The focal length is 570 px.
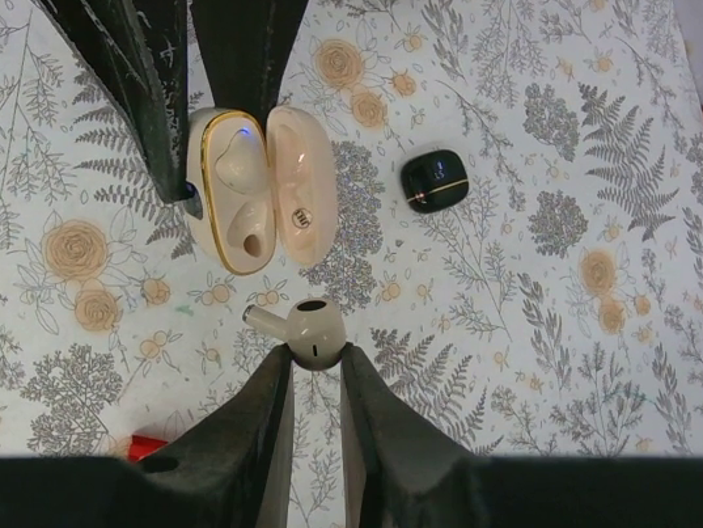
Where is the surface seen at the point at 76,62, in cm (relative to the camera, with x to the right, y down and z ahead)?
(-18.4, -13.4, 37.2)

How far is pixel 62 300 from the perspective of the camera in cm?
35.4

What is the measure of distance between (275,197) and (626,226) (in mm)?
441

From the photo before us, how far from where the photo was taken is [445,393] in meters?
0.448

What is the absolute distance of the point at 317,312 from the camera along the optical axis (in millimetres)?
140

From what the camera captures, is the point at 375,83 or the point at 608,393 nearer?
the point at 375,83

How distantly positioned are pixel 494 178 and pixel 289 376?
39.7 cm

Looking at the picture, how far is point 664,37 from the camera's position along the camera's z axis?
572 mm

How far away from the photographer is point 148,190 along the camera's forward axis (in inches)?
15.00

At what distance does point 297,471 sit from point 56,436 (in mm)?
163

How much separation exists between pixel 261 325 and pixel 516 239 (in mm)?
372

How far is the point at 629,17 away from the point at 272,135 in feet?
1.674

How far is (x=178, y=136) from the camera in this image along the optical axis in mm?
170

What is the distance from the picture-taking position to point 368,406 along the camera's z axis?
99 millimetres

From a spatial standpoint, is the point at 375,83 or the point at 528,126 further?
the point at 528,126

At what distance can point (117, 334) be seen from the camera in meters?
0.364

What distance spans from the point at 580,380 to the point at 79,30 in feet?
1.518

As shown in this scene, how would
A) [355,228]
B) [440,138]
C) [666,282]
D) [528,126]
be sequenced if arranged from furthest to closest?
[666,282], [528,126], [440,138], [355,228]

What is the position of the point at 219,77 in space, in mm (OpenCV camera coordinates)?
(-44, -61, 186)

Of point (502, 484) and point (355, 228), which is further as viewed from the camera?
point (355, 228)

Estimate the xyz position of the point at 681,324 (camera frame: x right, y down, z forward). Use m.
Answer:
(0.309, 0.057, 0.545)

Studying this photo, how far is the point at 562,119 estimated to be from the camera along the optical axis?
0.516 m

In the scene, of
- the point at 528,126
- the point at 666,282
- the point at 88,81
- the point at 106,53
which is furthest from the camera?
the point at 666,282
